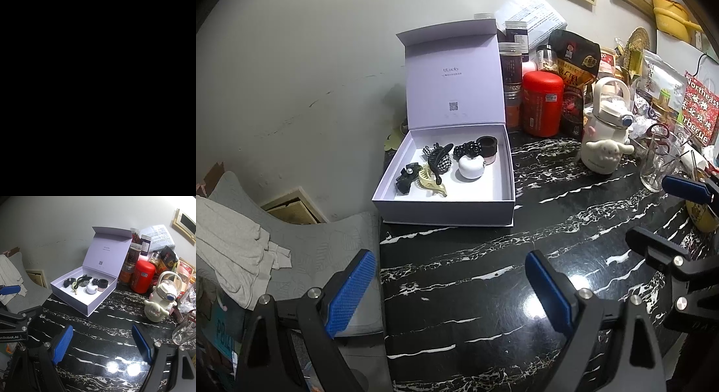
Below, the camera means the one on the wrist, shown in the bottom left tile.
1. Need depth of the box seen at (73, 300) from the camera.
That's 32cm.
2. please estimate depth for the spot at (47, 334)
25cm or so.
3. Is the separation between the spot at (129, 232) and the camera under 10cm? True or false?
False.
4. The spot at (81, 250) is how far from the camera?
I'd estimate 62cm.
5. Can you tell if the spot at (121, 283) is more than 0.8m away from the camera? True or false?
False.
